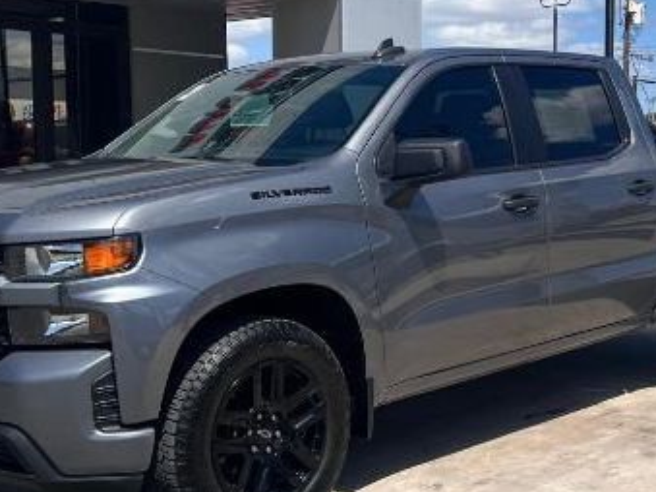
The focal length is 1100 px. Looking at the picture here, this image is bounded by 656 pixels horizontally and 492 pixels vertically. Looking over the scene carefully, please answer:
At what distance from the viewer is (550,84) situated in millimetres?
5685

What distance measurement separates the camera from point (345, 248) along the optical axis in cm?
438

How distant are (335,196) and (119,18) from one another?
10.9m

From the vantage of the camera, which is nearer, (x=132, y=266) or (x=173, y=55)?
(x=132, y=266)

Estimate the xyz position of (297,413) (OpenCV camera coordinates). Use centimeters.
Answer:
(-12, 65, 430)

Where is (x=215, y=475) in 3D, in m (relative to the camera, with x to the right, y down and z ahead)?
(-0.41, 0.83, 3.99)

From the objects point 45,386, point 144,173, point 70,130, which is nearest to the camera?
point 45,386

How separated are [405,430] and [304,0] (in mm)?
7966

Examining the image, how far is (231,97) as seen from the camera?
5.42m

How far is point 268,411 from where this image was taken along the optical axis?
4.19m

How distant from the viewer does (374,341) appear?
4.51m

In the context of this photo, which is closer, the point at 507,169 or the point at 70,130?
the point at 507,169

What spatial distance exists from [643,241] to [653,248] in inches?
4.6

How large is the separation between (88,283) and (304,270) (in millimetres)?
874

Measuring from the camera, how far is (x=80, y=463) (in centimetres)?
375

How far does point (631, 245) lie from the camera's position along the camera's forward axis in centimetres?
584

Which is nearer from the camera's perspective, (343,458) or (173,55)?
(343,458)

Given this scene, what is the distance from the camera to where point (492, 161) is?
517cm

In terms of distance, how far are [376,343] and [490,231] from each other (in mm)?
849

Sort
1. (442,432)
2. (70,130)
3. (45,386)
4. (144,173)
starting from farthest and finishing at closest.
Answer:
1. (70,130)
2. (442,432)
3. (144,173)
4. (45,386)

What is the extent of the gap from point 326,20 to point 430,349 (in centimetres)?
828

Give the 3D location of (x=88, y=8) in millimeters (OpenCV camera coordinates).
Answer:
(-3101, -3063, 14213)

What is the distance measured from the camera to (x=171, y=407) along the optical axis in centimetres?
390
